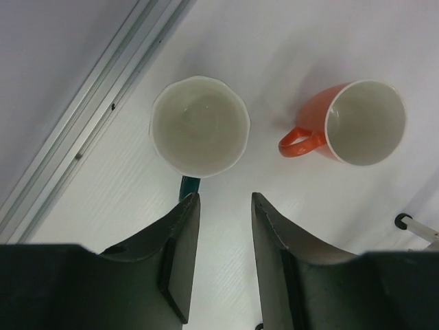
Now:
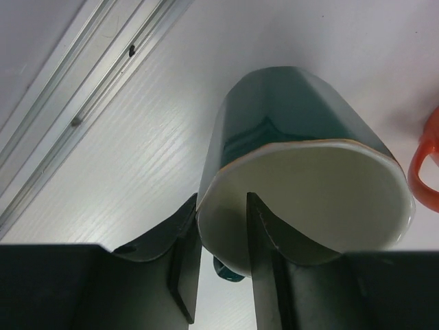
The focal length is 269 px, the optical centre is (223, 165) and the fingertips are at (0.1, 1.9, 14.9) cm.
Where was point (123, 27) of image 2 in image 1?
[106, 95]
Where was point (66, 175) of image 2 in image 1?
[73, 192]
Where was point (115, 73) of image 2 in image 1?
[103, 121]
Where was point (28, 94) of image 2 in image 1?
[46, 143]
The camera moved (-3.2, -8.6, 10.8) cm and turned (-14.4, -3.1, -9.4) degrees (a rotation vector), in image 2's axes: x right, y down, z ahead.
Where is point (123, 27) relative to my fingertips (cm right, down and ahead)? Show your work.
In image 1: (106, 95)
Lens distortion: small
Without the rotation = (106, 95) rotated by (14.4, 3.1, 9.4) degrees = (131, -1)
Disparity in y = -1 - 27 = -28 px
Pixels from centre = -1 - 165 = -166 px
Depth = (focal length * move down - pixels from centre * move ahead) / disparity = (269 * (-8.6) - (-166) * 10.8) / (-28) = (-2313.4 - (-1792.8)) / (-28) = -520.6 / (-28) = 18.6 cm
Right of the camera = (x - centre x) * depth / focal length = (123 - 223) * 18.6 / 269 = -6.9 cm
Down from the camera = (y - centre y) * depth / focal length = (27 - 165) * 18.6 / 269 = -9.5 cm
From the fingertips = (right, down, depth) - fingertips = (-6.9, -9.5, 18.6) - (0.1, 1.9, 14.9) = (-7.0, -11.4, 3.7) cm
If I closed now, would that point be between the fingertips? no
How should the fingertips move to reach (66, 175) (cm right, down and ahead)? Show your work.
In image 1: (73, 192)
Lens distortion: small
Without the rotation = (73, 192) rotated by (14.4, 3.1, 9.4) degrees = (92, 101)
Disparity in y = 101 - 175 = -74 px
Pixels from centre = 101 - 165 = -64 px
Depth = (focal length * move down - pixels from centre * move ahead) / disparity = (269 * (-8.6) - (-64) * 10.8) / (-74) = (-2313.4 - (-691.2)) / (-74) = -1622.2 / (-74) = 21.9 cm
Right of the camera = (x - centre x) * depth / focal length = (66 - 223) * 21.9 / 269 = -12.8 cm
Down from the camera = (y - centre y) * depth / focal length = (175 - 165) * 21.9 / 269 = 0.8 cm
From the fingertips = (right, down, depth) - fingertips = (-12.8, 0.8, 21.9) - (0.1, 1.9, 14.9) = (-12.9, -1.1, 7.0) cm
If I closed now, would that point be between the fingertips? no
